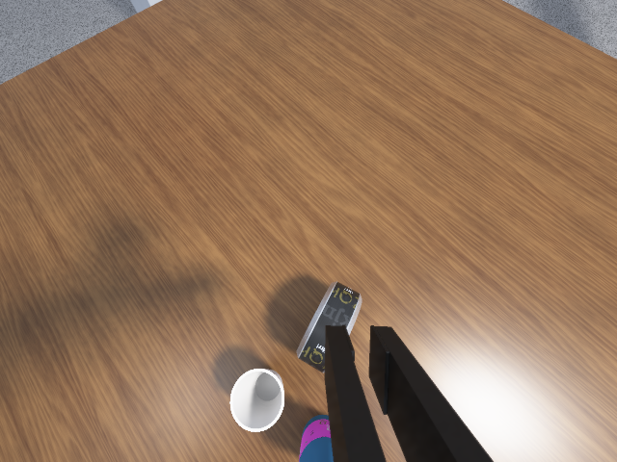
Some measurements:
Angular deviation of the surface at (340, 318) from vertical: 79 degrees
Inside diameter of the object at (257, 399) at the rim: 0.044 metres
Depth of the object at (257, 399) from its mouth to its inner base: 0.055 metres
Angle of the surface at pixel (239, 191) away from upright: 90 degrees
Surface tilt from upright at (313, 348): 52 degrees
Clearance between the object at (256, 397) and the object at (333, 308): 0.024 metres
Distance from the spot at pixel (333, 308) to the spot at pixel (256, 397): 0.139 metres
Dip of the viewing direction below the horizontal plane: 70 degrees
